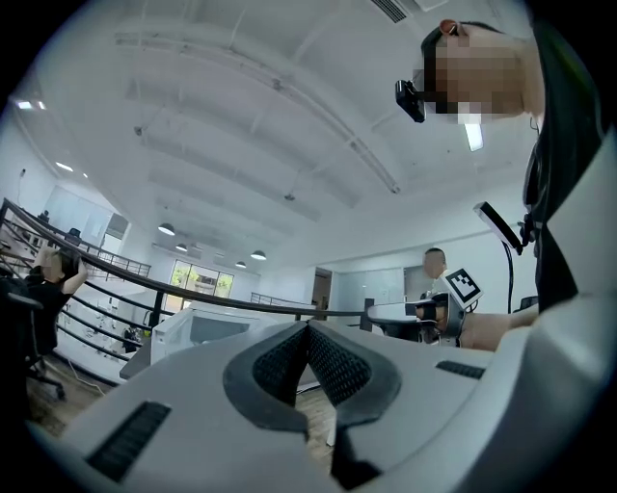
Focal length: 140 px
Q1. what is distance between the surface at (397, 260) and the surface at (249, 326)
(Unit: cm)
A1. 429

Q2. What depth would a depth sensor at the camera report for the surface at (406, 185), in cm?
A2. 276

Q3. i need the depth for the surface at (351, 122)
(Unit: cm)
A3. 177

